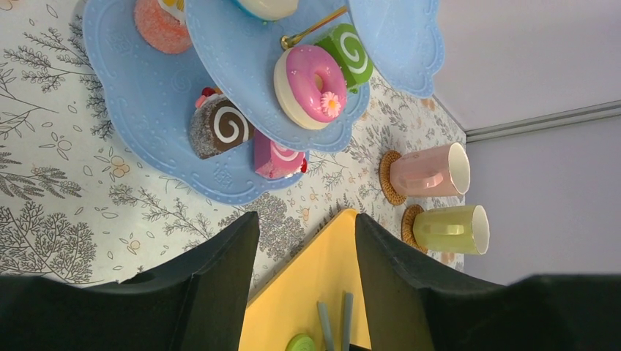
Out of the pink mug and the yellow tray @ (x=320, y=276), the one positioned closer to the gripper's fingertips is the yellow tray.
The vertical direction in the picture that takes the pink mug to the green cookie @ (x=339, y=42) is up.
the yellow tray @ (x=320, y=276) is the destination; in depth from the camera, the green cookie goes farther
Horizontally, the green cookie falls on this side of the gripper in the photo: right
